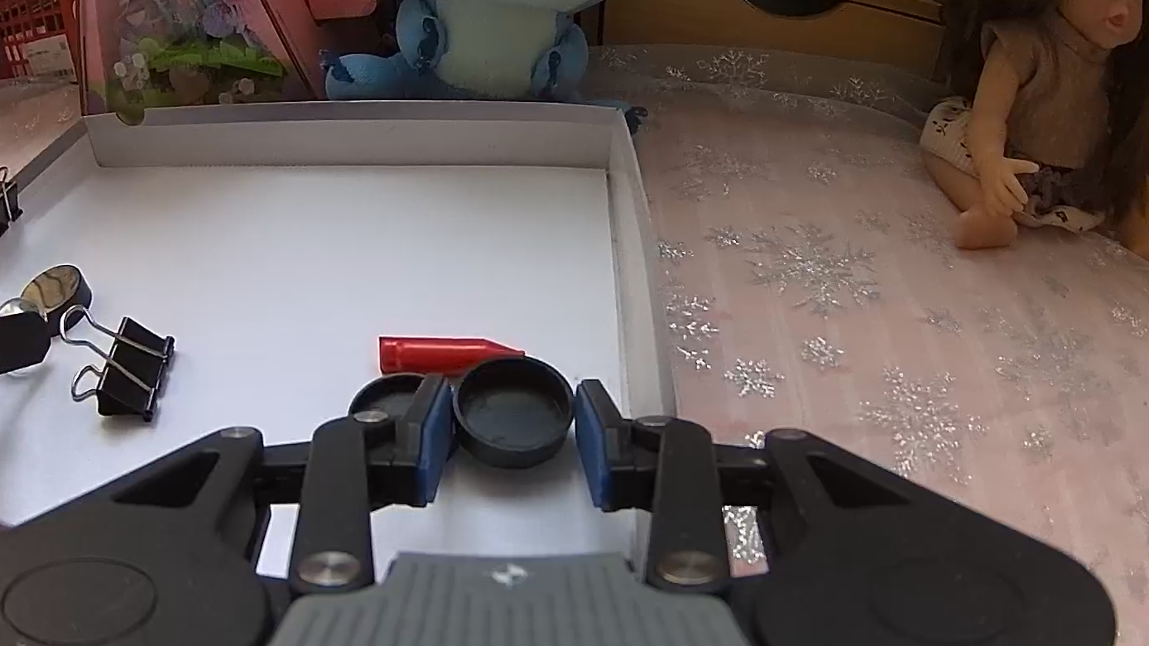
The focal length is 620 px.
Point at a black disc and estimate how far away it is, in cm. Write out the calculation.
Pixel: (512, 404)
Edge pixels: (513, 357), (513, 468)
Span in the image = 468 - 357 = 111 px
Real span ≈ 3.0 cm
Depth = focal length · real span / span in the image = 620 · 3.0 / 111 = 16.8 cm
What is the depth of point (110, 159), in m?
0.299
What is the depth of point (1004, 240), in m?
0.241
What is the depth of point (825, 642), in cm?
4.2
